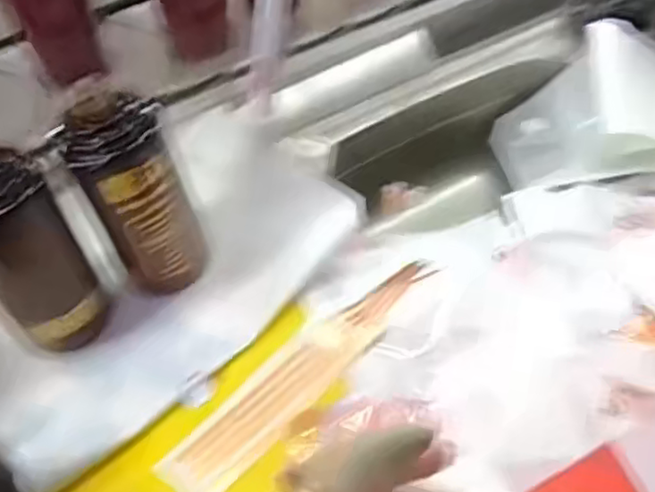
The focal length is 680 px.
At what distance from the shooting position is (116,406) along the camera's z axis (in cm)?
52.8

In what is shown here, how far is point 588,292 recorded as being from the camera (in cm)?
55.8

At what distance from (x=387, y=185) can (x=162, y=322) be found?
289mm

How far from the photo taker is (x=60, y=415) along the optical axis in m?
0.525

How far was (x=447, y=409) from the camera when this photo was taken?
1.657 feet

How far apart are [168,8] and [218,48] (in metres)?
0.076

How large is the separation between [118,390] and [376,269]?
229mm

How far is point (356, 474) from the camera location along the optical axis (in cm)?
27.6

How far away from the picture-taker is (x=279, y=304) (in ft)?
1.846

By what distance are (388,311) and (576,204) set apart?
216 millimetres

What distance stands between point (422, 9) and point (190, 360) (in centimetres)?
49.6

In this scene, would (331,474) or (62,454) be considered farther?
(62,454)

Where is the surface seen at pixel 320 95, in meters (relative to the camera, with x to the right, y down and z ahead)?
(-0.007, -0.156, 0.702)

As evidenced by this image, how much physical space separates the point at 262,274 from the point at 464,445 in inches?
8.30

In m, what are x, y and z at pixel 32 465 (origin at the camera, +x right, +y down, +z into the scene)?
(-0.203, 0.150, 0.476)

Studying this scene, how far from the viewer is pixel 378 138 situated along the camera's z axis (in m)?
0.726

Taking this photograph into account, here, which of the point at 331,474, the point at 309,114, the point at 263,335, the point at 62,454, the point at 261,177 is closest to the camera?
the point at 331,474

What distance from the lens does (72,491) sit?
19.18 inches

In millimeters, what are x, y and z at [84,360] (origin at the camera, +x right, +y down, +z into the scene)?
(-200, 94, 567)

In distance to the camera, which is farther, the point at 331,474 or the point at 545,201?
the point at 545,201

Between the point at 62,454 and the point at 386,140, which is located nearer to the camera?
the point at 62,454

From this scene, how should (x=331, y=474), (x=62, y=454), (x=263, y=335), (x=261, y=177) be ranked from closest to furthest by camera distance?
(x=331, y=474) → (x=62, y=454) → (x=263, y=335) → (x=261, y=177)

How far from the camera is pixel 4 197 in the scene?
0.452 m
